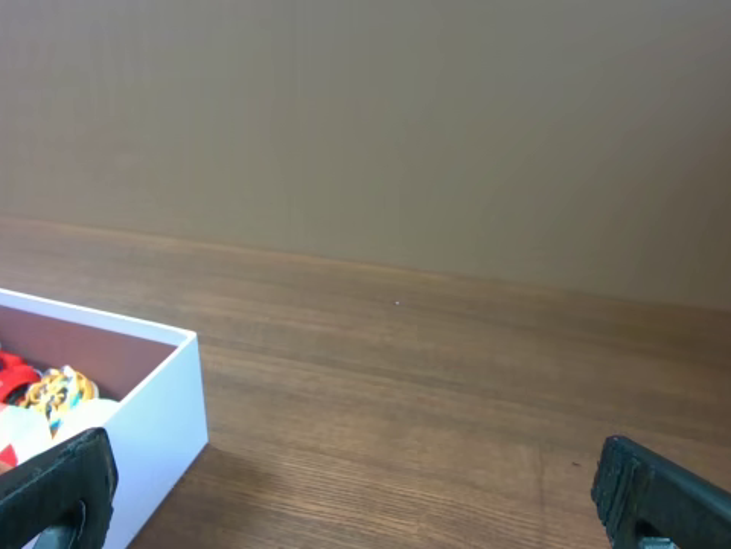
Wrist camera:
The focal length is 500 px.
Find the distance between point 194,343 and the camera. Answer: 12 inches from the camera.
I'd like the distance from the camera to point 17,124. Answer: 26 inches or so.
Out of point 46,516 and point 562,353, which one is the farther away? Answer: Point 562,353 is the more distant one.
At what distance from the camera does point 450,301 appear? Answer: It's about 22 inches away.
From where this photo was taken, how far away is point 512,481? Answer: Estimated at 13 inches.
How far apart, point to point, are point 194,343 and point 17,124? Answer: It comes to 22 inches.
